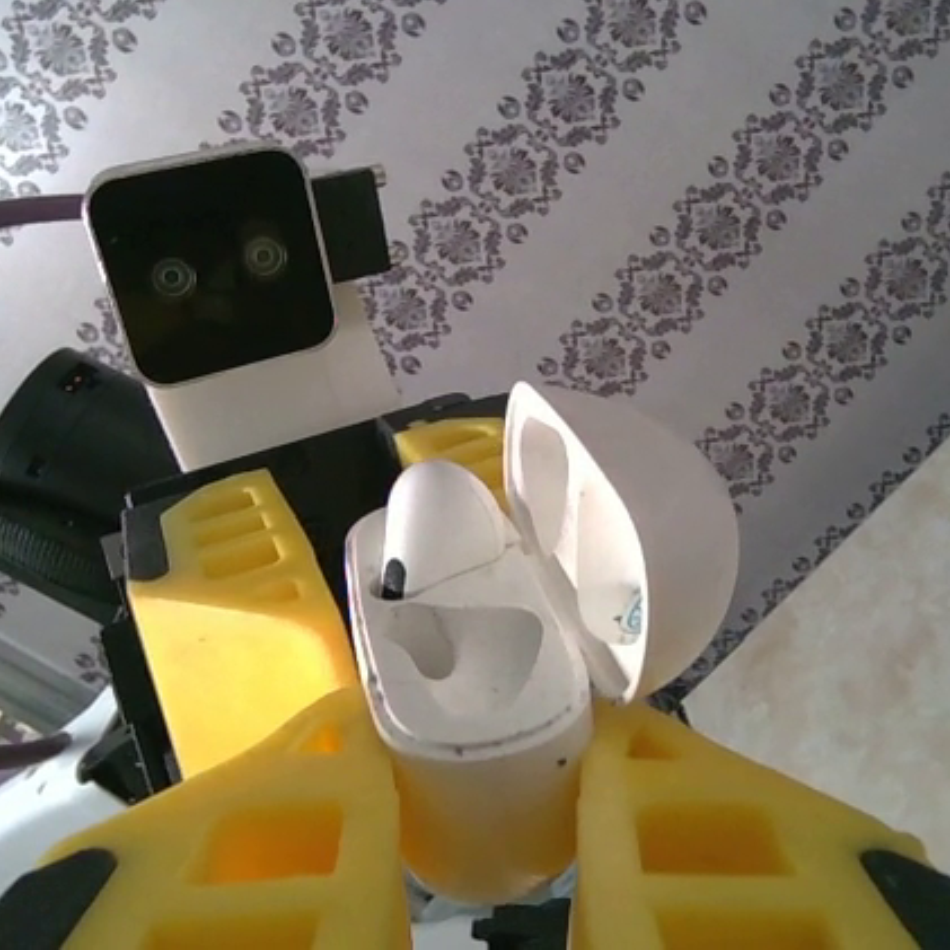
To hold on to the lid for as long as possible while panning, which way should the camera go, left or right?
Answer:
right
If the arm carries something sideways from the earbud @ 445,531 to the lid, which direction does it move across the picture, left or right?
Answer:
right
